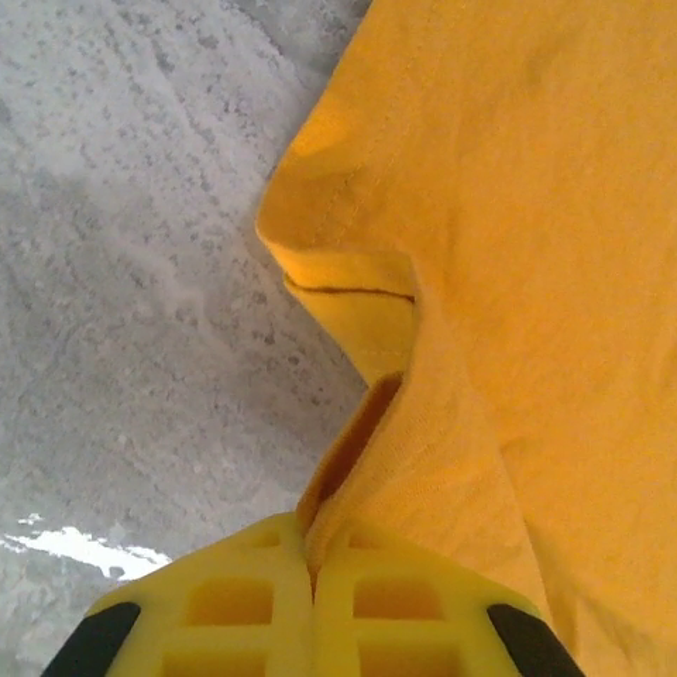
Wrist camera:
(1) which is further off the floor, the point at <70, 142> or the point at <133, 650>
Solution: The point at <133, 650>.
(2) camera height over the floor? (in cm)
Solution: 12.2 cm.
